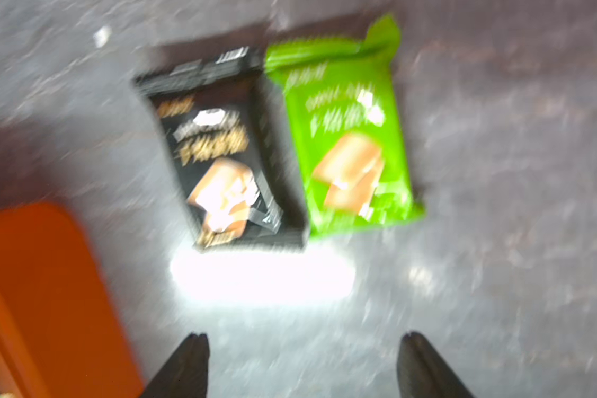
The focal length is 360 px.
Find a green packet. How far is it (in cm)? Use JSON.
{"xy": [331, 73], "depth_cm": 13.8}
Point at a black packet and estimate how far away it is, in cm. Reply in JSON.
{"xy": [204, 95], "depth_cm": 14.6}
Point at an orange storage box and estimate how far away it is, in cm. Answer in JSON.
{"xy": [6, 267], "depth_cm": 15.2}
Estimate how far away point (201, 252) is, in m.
0.168
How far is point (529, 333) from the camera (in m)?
0.174
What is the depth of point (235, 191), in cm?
15.5
